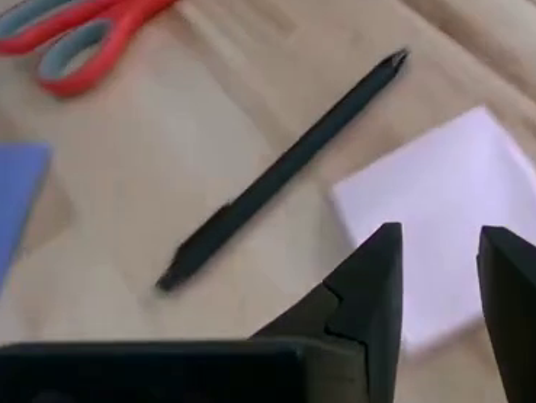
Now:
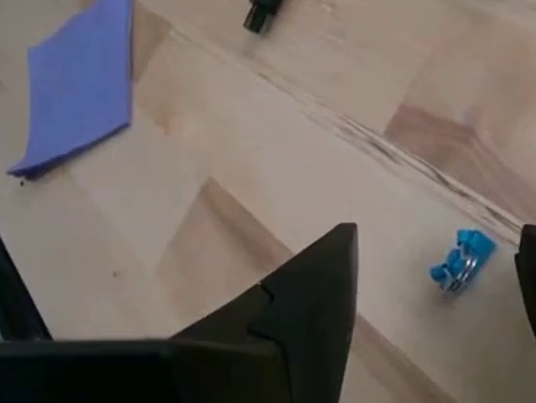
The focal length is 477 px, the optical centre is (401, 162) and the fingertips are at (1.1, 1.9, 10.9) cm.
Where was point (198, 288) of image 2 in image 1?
out of view
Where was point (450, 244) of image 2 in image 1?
out of view
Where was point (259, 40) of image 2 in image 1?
[164, 297]
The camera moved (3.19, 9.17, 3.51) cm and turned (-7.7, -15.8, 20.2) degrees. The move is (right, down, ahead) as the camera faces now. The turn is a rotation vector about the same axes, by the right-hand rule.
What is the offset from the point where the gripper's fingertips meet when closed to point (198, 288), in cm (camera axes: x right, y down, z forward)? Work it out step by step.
Same point in image 1: out of view, so can't triangulate
Depth ≈ 16.0 cm
Right of the camera = (x - centre x) * depth / focal length = (198 - 401) * 16.0 / 477 = -6.8 cm
Down from the camera = (y - centre y) * depth / focal length = (288 - 162) * 16.0 / 477 = 4.2 cm
Offset = (right, down, depth) - fingertips = (-6.8, 4.2, 16.0) - (1.1, 1.9, 10.9) = (-7.9, 2.3, 5.1) cm
Is that point where the fingertips would close? no
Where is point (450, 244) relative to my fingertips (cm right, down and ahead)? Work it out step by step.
Same point in image 1: out of view, so can't triangulate
Depth ≈ 12.2 cm
Right of the camera = (x - centre x) * depth / focal length = (450 - 401) * 12.2 / 477 = 1.3 cm
Down from the camera = (y - centre y) * depth / focal length = (244 - 162) * 12.2 / 477 = 2.1 cm
Offset = (right, down, depth) - fingertips = (1.3, 2.1, 12.2) - (1.1, 1.9, 10.9) = (0.2, 0.2, 1.3) cm
Is that point where the fingertips would close? maybe
